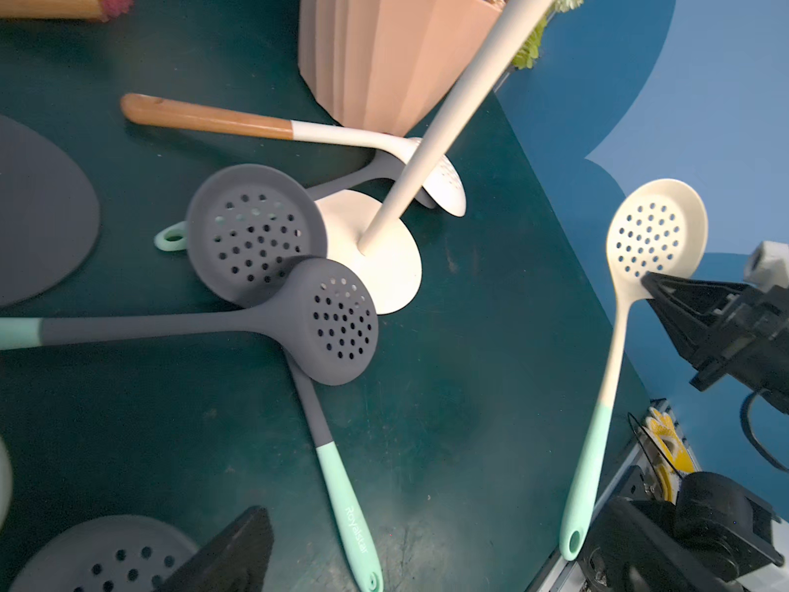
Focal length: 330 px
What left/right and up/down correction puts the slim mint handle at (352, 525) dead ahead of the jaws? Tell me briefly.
6cm to the left and 15cm down, then it's aligned.

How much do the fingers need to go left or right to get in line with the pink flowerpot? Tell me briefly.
About 5cm to the left, I think.

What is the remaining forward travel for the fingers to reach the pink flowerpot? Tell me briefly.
It's 32cm.

